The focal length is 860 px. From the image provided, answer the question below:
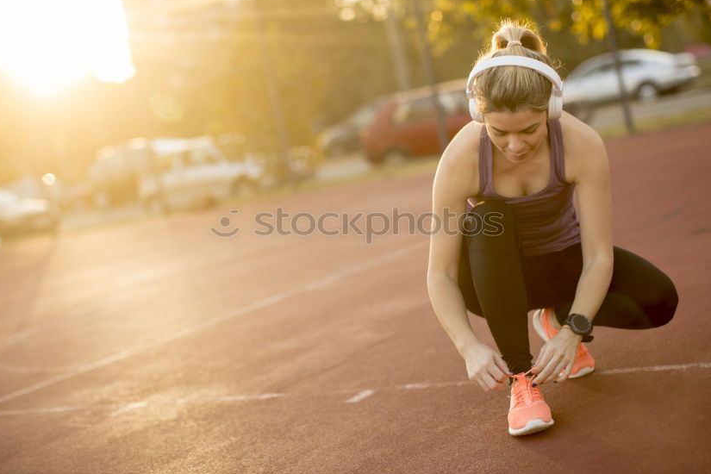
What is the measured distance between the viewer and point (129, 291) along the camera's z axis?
34.3 ft

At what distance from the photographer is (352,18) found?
158ft

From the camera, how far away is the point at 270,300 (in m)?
8.03

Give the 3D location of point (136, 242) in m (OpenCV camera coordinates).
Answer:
(-4.26, 0.11, 16.82)

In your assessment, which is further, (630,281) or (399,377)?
(399,377)

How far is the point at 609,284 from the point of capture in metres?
3.56

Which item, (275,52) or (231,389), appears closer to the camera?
(231,389)

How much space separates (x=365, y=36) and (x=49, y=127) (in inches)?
705

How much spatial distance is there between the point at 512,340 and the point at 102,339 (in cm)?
516

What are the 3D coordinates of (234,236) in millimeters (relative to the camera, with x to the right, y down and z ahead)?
(-2006, -8, 14356)

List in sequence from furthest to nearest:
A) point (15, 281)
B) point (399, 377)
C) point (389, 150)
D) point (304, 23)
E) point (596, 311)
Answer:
point (304, 23) → point (389, 150) → point (15, 281) → point (399, 377) → point (596, 311)

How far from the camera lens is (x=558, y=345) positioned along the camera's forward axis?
3325 mm

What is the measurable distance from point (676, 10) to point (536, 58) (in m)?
10.3

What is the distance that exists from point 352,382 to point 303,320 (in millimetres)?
2001

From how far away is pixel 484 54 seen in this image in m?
3.52

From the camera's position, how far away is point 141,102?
71.7 ft

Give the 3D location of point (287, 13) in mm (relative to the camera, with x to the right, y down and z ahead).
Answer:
(-3586, -11780, 45325)

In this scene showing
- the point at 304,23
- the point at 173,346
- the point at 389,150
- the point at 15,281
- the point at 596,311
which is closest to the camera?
the point at 596,311

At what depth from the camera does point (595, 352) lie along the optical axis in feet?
14.7

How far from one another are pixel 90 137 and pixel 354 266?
39936 mm

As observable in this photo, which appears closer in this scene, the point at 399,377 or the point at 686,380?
the point at 686,380

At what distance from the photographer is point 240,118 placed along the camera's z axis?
71.6 feet

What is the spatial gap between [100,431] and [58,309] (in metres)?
5.69
